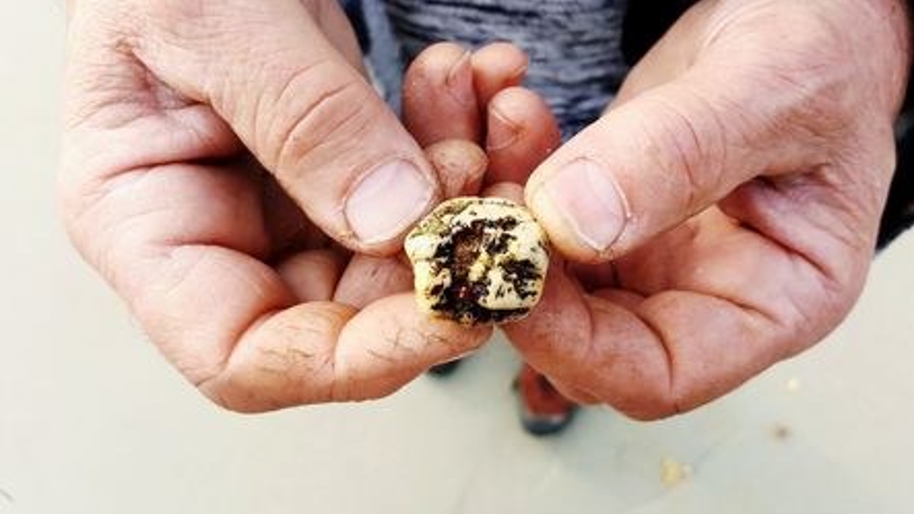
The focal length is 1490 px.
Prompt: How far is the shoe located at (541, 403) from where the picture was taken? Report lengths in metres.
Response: About 2.50 m from the camera.

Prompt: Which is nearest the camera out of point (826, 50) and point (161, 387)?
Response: That would be point (826, 50).

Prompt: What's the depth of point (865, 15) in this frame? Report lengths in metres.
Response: It's 1.66 m away.

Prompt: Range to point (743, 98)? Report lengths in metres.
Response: That's 1.55 m.

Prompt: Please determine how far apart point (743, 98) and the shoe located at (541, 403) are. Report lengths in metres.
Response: I'd say 1.06 m.

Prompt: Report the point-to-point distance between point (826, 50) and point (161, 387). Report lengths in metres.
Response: It comes to 1.40 m.

